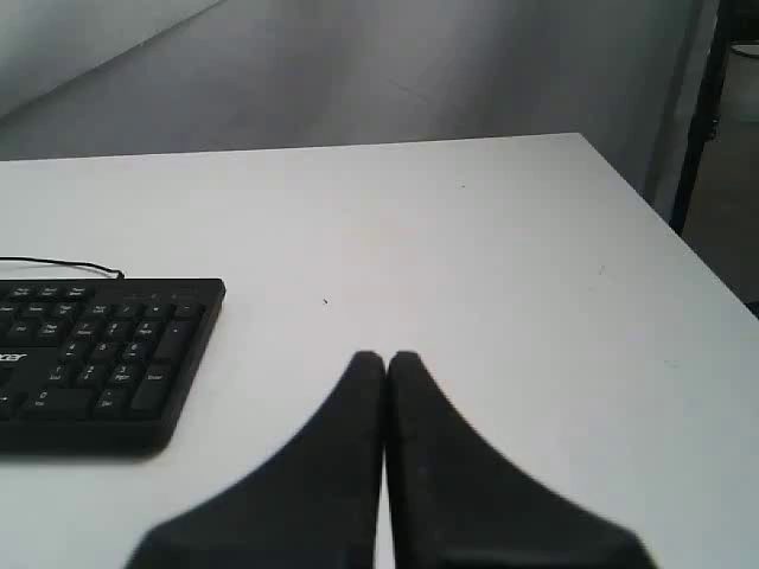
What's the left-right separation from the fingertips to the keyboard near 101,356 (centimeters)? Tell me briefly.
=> It comes to 15.2 centimeters to the left.
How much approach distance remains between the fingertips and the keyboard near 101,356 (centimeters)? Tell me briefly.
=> The keyboard near 101,356 is 18.7 centimeters ahead.
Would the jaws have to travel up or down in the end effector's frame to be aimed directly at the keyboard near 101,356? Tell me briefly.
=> The gripper should go down.
